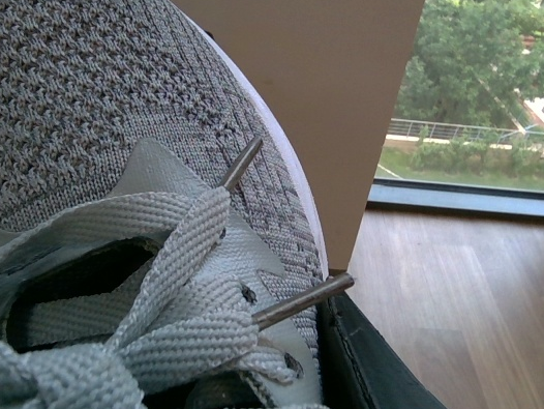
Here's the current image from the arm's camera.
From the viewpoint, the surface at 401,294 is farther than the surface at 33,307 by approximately 80.9 cm.
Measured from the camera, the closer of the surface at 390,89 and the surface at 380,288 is the surface at 390,89.
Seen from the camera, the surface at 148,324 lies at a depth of 6.7 cm.
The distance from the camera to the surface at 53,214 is 8.7 cm.
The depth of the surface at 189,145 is 9.4 cm.
